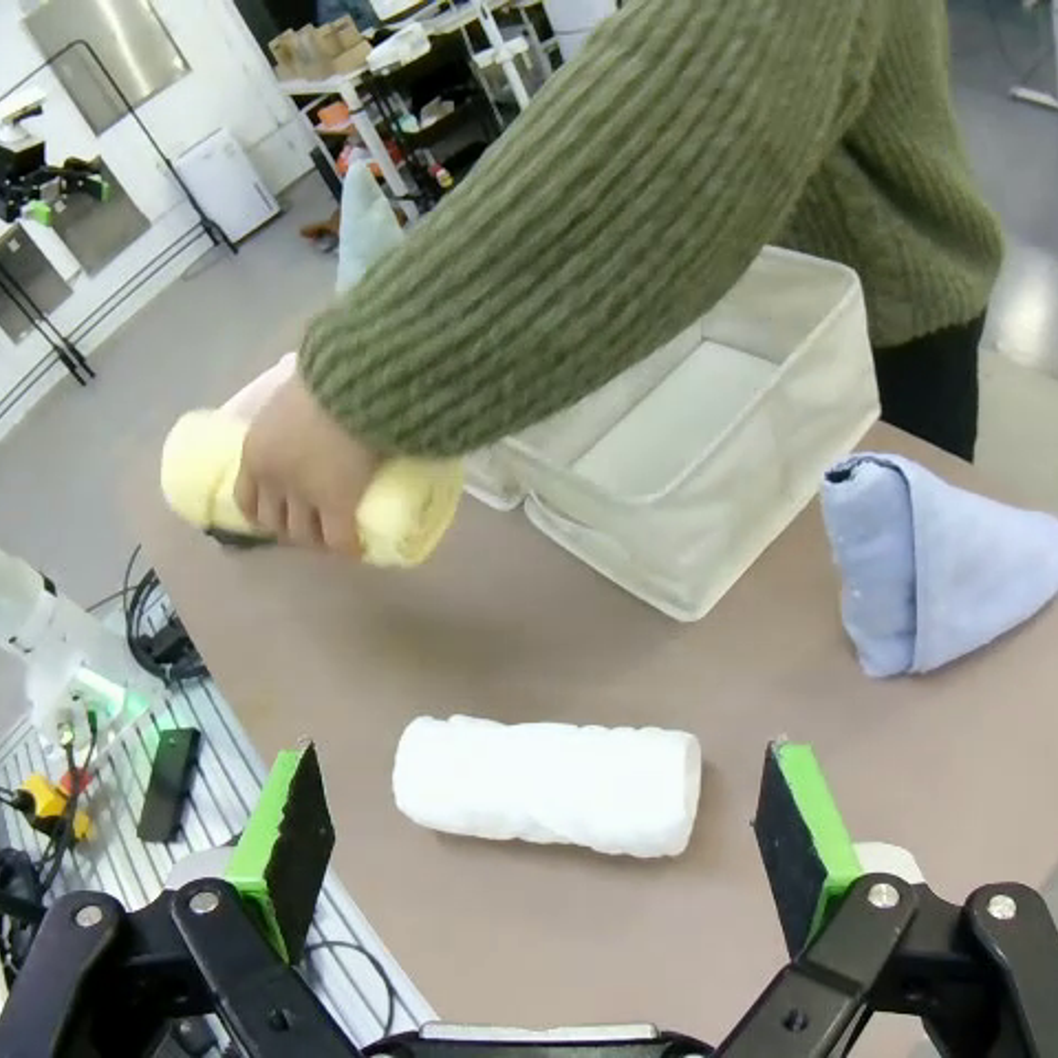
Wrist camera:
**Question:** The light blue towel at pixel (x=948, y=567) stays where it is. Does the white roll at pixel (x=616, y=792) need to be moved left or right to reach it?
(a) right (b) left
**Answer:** a

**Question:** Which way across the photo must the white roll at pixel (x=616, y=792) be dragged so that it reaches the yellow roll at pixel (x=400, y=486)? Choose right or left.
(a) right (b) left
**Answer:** b

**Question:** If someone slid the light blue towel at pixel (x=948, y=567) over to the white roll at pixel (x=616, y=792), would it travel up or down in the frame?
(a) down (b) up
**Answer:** a

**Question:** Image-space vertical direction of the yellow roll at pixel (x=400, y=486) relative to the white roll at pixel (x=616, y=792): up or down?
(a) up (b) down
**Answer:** a

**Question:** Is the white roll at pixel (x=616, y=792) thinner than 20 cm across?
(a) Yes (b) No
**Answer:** a

